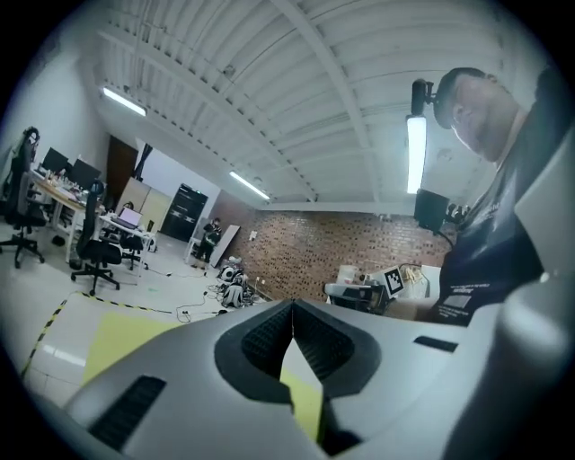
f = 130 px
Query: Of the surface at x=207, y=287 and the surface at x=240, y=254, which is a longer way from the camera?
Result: the surface at x=240, y=254
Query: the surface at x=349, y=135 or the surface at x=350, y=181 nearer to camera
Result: the surface at x=349, y=135
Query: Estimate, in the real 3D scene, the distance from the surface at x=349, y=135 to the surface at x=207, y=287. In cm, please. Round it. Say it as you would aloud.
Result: three hundred seventy-six centimetres
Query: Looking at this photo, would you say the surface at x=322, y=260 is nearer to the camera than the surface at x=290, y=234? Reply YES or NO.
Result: YES
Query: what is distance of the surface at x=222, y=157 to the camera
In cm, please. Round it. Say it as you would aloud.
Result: two hundred ninety-nine centimetres
